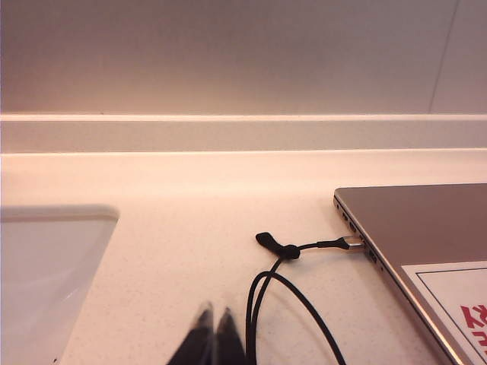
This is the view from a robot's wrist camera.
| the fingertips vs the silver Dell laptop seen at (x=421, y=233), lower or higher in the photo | Lower |
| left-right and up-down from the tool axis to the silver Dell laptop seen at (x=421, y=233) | Right by 157 mm, then down by 105 mm |
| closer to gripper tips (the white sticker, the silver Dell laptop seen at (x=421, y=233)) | The white sticker |
